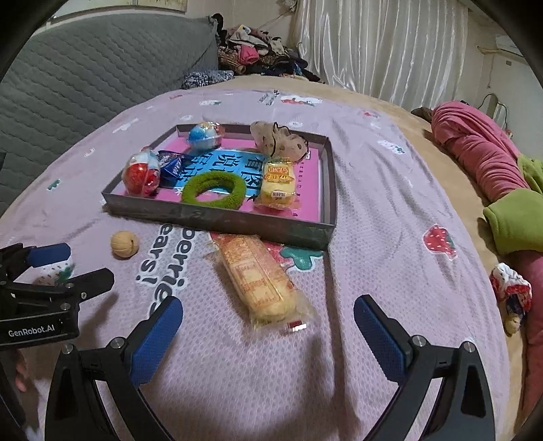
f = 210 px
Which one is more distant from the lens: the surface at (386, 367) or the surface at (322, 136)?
the surface at (322, 136)
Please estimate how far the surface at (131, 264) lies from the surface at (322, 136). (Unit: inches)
about 13.8 inches
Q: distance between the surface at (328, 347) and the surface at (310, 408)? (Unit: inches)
about 2.0 inches
